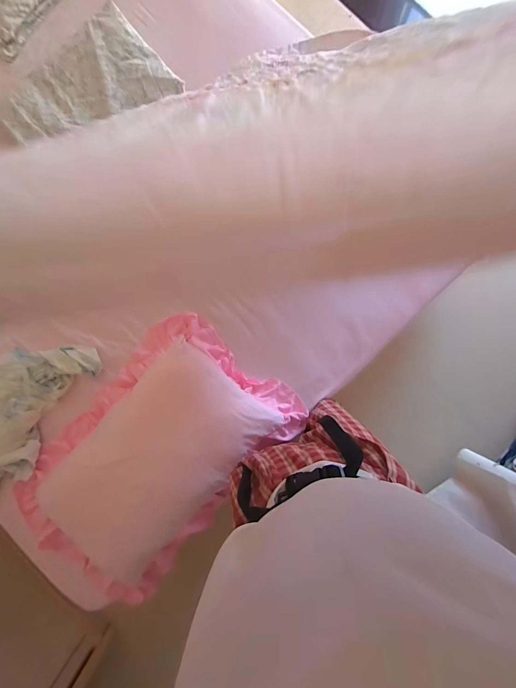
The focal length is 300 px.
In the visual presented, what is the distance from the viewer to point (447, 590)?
0.665 feet

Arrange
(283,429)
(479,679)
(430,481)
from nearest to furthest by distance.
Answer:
1. (479,679)
2. (283,429)
3. (430,481)

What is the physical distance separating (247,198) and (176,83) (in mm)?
456

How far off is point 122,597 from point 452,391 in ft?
4.787

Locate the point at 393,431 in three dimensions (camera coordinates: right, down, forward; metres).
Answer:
(0.595, 0.384, 1.340)

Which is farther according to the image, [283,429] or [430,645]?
[283,429]

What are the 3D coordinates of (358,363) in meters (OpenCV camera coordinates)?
(0.303, 0.059, 0.916)

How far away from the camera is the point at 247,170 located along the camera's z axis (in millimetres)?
787

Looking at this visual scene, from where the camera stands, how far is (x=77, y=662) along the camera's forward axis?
117.3 centimetres

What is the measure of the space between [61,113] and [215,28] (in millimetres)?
590

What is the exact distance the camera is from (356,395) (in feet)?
4.608

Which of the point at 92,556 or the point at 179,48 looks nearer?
the point at 92,556

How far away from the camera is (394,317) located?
88.3 centimetres

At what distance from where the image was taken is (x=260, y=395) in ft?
2.942

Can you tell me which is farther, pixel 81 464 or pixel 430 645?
pixel 81 464

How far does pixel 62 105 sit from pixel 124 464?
1.083 meters

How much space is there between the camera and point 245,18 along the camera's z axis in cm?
100.3

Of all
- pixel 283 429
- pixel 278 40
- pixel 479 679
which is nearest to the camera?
pixel 479 679

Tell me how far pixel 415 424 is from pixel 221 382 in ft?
3.118

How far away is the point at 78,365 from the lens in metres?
0.912

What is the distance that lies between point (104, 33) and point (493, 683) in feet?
4.741

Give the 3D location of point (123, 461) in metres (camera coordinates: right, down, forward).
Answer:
(-0.377, 0.329, 0.854)

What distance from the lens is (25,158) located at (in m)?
0.898
